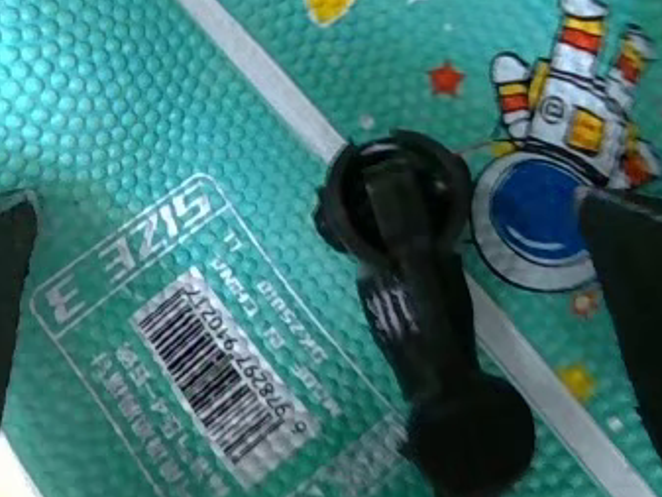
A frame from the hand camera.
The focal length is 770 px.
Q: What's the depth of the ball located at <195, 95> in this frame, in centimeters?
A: 10.6 centimetres
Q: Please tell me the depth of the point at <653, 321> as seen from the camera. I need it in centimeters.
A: 8.8 centimetres
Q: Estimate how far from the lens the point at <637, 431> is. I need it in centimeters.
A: 10.2 centimetres
